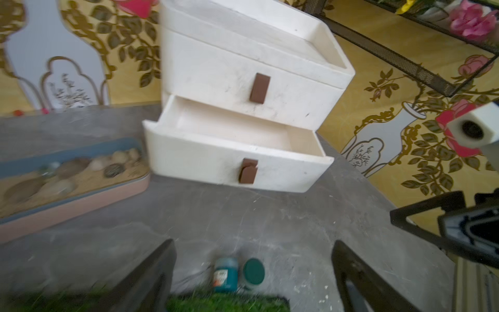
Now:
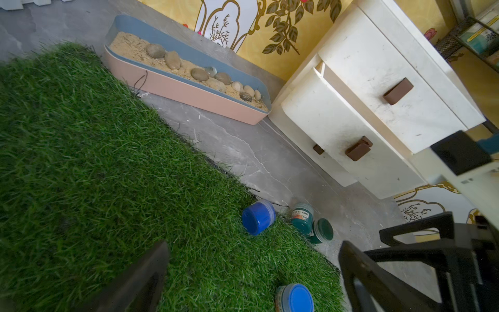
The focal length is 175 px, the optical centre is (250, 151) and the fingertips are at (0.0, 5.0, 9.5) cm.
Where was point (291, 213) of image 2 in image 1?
[212, 277]
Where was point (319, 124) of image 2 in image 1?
[196, 167]
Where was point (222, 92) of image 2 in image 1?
[67, 194]
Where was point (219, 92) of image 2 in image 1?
[60, 198]
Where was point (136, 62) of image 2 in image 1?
out of view
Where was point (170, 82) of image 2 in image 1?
out of view
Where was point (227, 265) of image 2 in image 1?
out of view
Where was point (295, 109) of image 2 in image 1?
[161, 167]
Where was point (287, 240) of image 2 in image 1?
out of view
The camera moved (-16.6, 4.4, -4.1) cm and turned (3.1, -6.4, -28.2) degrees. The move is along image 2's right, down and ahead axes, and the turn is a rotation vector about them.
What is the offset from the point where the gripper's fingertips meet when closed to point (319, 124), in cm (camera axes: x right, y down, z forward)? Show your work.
Same point in image 1: (196, 167)
Lens distortion: small
With the camera's turn undone = (196, 167) rotated by (-3.1, 6.4, 28.2) degrees = (213, 153)
Disparity in x = 213 - 319 = -106 px
Pixels from centre = 213 - 250 = -37 px
Depth = (focal length · move right - pixels from centre · move ahead) / disparity = (175 · (-16.6) - (-37) · (-4.1)) / (-106) = (-2905 - 151.7) / (-106) = -3056.7 / (-106) = 28.8 cm
Right of the camera ≈ 11.4 cm
Down from the camera ≈ -4.2 cm
Offset = (right, down, depth) - fingertips = (11.4, -4.2, 28.8) - (0.0, 5.0, 9.5) = (11.4, -9.2, 19.3) cm
Is that point where the fingertips would close? no
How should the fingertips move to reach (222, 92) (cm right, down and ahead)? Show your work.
Same point in image 1: (67, 194)
Lens distortion: small
With the camera's turn undone = (67, 194) rotated by (-3.1, 6.4, 28.2) degrees = (102, 120)
Disparity in x = 102 - 222 = -120 px
Pixels from centre = 102 - 250 = -148 px
Depth = (focal length · move right - pixels from centre · move ahead) / disparity = (175 · (-16.6) - (-148) · (-4.1)) / (-120) = (-2905 - 606.8) / (-120) = -3511.8 / (-120) = 29.3 cm
Right of the camera ≈ -4.7 cm
Down from the camera ≈ -9.3 cm
Offset = (right, down, depth) - fingertips = (-4.7, -9.3, 29.3) - (0.0, 5.0, 9.5) = (-4.7, -14.3, 19.8) cm
Is that point where the fingertips would close? no
